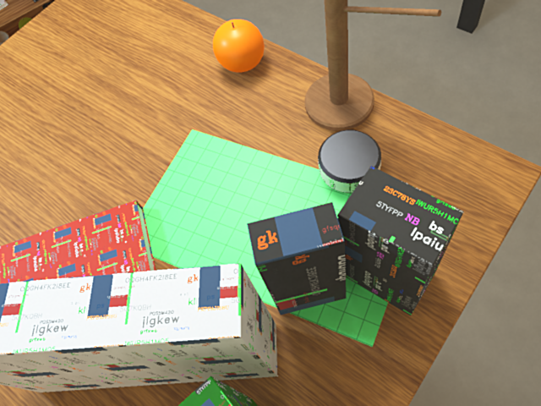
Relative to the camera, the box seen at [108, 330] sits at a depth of 15.3 in.
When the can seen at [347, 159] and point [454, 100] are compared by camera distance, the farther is point [454, 100].
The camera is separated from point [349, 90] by 28.2 in.
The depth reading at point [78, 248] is 25.4 in.
